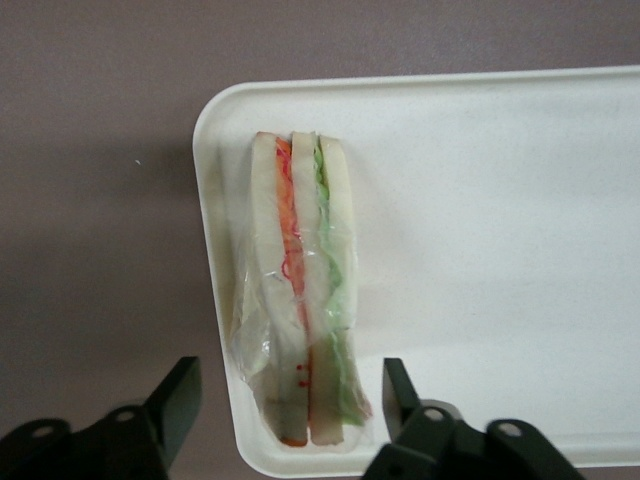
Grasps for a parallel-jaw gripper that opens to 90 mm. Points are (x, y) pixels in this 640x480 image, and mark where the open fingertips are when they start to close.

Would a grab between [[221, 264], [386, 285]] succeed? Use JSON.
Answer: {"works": true}

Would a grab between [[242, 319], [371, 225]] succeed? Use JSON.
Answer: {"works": false, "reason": "slips"}

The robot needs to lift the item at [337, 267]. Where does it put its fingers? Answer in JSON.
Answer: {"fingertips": [[220, 280], [385, 291]]}

